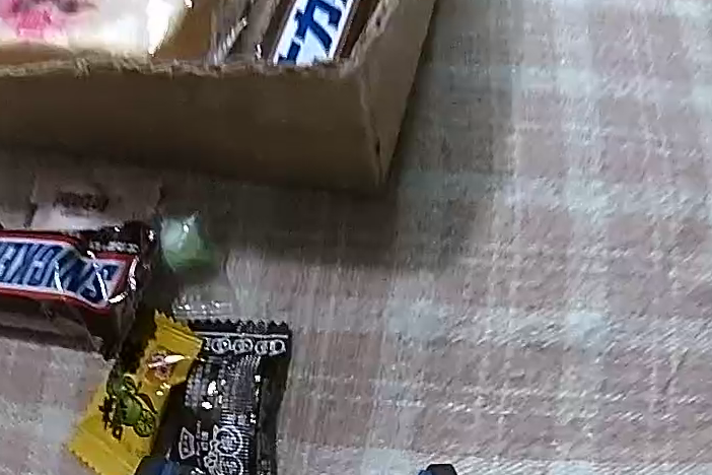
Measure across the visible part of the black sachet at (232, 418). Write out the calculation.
True size ~ 3.0 cm
Edge pixels: (165, 410), (277, 424)
Size in the image = sqrt((277 - 165)**2 + (424 - 410)**2) = 113 px
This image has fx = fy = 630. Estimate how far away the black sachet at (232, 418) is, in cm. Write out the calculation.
Distance = focal length * true size / size in the image = 630 * 3.0 / 113 = 16.7 cm
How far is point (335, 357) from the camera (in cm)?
16.2
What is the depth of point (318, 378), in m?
0.162
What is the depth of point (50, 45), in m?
0.164
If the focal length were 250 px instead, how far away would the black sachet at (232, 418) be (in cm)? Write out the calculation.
Distance = focal length * true size / size in the image = 250 * 3.0 / 113 = 6.6 cm
